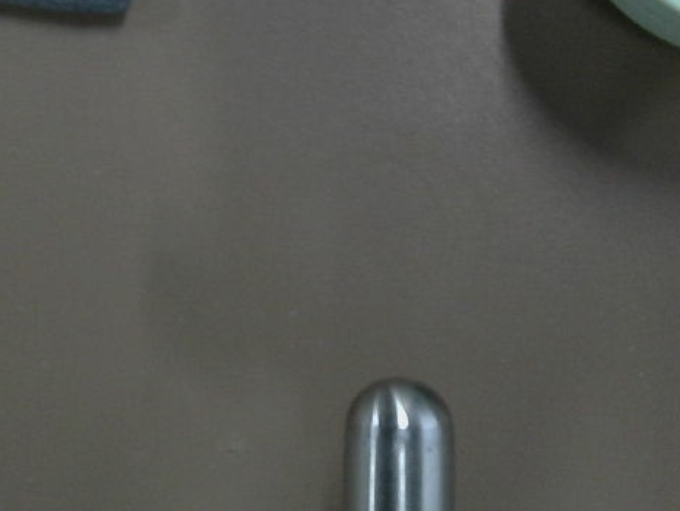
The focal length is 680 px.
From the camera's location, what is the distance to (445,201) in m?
0.234

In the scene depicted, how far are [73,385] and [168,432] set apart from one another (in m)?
0.038

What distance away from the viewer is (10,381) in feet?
0.797

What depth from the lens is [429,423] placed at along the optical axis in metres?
0.152

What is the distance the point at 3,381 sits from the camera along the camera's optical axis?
24.3 centimetres

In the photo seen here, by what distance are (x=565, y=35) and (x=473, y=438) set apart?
0.142m

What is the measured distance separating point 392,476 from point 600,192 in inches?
5.20

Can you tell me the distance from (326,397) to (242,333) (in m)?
0.037

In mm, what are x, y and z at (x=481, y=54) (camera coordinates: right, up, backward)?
(50, 71, -237)

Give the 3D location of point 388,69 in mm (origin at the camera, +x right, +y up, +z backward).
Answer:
(17, 66, -239)

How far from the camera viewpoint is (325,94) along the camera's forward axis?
0.241 meters

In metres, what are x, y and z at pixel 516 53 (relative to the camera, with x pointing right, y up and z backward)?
(0.062, 0.071, -0.236)

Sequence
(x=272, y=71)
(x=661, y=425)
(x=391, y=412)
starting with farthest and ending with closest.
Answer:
1. (x=272, y=71)
2. (x=661, y=425)
3. (x=391, y=412)

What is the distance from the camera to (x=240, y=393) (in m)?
0.235

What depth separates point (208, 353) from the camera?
0.237m

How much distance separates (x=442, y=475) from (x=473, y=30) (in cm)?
15.7

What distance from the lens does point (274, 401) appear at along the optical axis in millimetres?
233

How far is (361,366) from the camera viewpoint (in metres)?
0.231

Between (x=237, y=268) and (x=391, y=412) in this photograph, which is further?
(x=237, y=268)

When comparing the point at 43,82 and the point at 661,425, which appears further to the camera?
the point at 43,82

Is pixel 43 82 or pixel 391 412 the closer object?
pixel 391 412

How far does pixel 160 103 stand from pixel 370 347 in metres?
0.117

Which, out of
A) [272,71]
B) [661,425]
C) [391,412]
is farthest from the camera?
[272,71]
